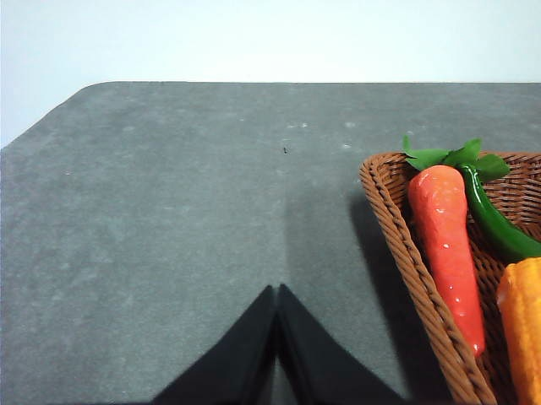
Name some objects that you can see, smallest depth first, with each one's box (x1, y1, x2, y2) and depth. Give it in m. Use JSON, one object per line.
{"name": "yellow corn cob", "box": [497, 257, 541, 405], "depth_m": 0.216}
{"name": "red carrot", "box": [408, 165, 484, 357], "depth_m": 0.274}
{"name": "green chili pepper", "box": [456, 163, 541, 263], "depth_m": 0.278}
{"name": "brown wicker basket", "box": [360, 152, 541, 404], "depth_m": 0.320}

